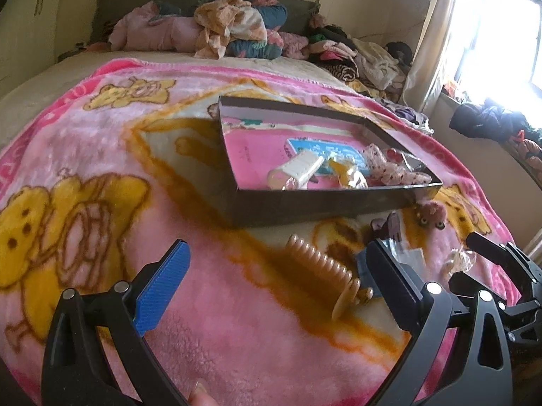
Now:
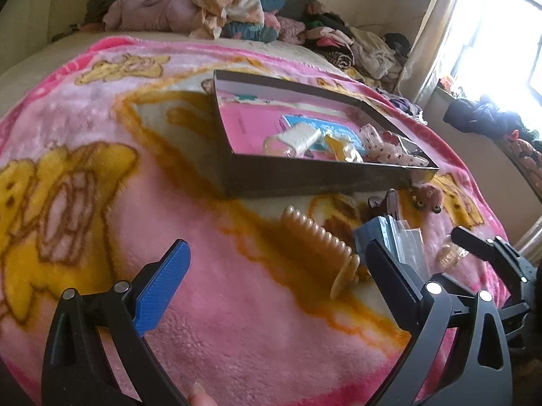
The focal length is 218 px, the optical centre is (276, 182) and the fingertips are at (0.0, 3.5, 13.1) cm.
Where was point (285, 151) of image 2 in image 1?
[288, 182]
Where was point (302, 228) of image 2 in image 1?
[305, 256]
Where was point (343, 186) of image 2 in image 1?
[346, 211]
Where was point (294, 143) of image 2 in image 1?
[296, 174]
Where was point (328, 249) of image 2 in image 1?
[330, 274]
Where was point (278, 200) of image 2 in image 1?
[282, 228]
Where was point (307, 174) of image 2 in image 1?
[310, 202]
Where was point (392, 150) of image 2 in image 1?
[394, 170]
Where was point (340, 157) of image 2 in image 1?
[343, 182]
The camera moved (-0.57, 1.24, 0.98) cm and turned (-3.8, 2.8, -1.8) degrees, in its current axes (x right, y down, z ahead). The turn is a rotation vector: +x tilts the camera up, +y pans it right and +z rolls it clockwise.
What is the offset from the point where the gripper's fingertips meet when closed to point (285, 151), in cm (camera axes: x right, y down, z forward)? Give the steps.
Match in image 1: (288, 182)
Lens distortion: small
Without the rotation = (288, 182) rotated by (3.8, -2.8, 1.8) degrees = (278, 168)
Disparity in y = 168 - 151 = 17 px
Pixels from centre = 168 - 182 = -14 px
Depth = (focal length · move down - pixels from centre · move ahead) / disparity = (218 · 1.24 - (-14) · 0.98) / 17 = (270.32 - (-13.72)) / 17 = 284.04 / 17 = 16.7 cm
Right of the camera = (x - centre x) · depth / focal length = (285 - 276) · 16.7 / 218 = 0.7 cm
Down from the camera = (y - centre y) · depth / focal length = (151 - 182) · 16.7 / 218 = -2.4 cm
From the fingertips = (right, down, depth) - fingertips = (0.7, -2.4, 16.7) - (0.0, 3.5, 13.1) = (0.7, -5.9, 3.6) cm
Would the fingertips close on that exact spot? no
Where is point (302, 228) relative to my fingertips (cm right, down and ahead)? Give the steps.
Match in image 1: (305, 256)
Lens distortion: too large to triangulate
Estimated depth ≈ 14.3 cm
Right of the camera = (x - centre x) · depth / focal length = (302 - 276) · 14.3 / 218 = 1.7 cm
Down from the camera = (y - centre y) · depth / focal length = (228 - 182) · 14.3 / 218 = 3.0 cm
From the fingertips = (right, down, depth) - fingertips = (1.7, 3.0, 14.3) - (0.0, 3.5, 13.1) = (1.7, -0.5, 1.2) cm
Would the fingertips close on that exact spot? maybe
